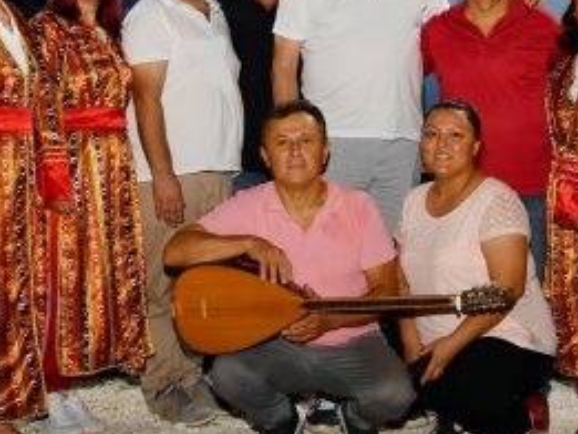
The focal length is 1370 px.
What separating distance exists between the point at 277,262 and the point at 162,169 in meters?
0.69

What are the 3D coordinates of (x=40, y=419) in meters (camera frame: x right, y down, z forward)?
(-0.92, 0.75, 5.21)

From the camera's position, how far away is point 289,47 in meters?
5.30

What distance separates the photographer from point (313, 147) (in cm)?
482

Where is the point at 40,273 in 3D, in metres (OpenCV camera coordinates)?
(-0.88, 0.20, 4.95)

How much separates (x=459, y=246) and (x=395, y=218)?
1.96 ft

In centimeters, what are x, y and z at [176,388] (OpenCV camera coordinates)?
(-44, 67, 550)

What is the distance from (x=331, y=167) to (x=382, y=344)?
78 cm

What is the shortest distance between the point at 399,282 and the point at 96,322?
1.12m

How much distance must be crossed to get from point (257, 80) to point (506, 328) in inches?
58.5

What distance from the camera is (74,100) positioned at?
497 cm

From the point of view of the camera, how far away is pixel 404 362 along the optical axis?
16.6ft

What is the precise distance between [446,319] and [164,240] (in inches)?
46.0

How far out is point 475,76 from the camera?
5.22m

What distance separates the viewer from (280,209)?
4.90 metres

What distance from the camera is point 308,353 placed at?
488 centimetres

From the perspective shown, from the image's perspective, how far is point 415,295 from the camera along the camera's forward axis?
4922 millimetres

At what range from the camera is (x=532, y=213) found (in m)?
5.37
